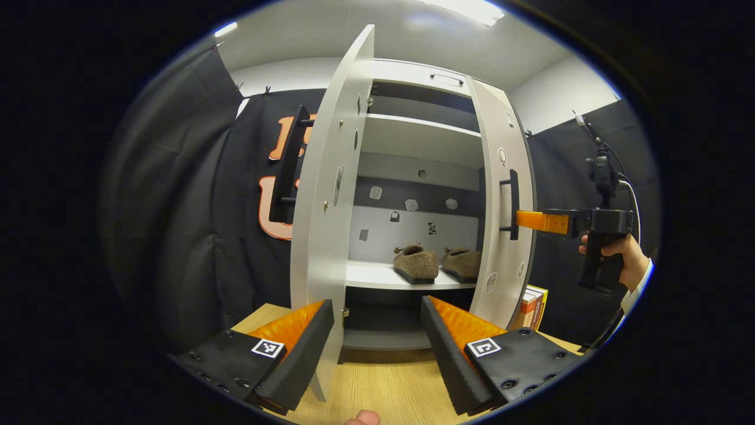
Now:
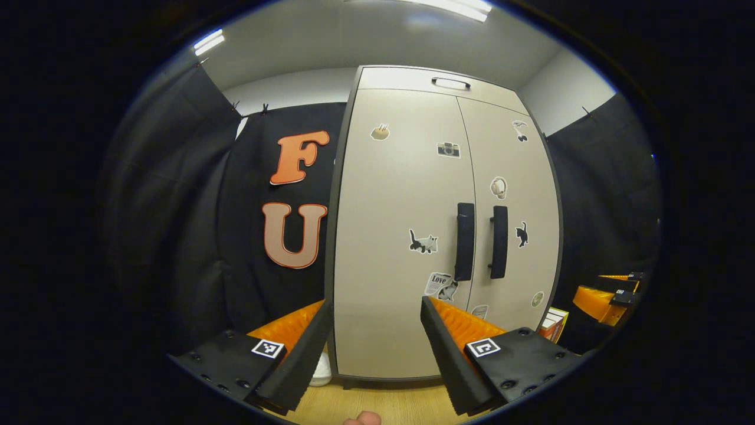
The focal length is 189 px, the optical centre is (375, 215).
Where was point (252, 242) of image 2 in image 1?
[245, 216]
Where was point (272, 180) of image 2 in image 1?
[271, 156]
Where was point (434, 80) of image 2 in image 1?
[432, 76]
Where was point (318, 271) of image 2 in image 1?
hidden
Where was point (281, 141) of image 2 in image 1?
[281, 121]
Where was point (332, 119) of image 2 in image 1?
hidden
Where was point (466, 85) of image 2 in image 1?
[460, 82]
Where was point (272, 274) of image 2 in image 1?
[263, 247]
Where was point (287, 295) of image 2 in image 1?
[276, 269]
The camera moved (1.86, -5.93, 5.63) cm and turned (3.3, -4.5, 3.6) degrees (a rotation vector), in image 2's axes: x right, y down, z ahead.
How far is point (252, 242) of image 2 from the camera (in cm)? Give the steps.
Same point in image 1: (245, 216)
Lens distortion: too large to triangulate
Depth ≈ 78.7 cm
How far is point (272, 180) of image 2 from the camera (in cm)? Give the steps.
Same point in image 1: (271, 156)
Lens distortion: too large to triangulate
Depth ≈ 82.7 cm
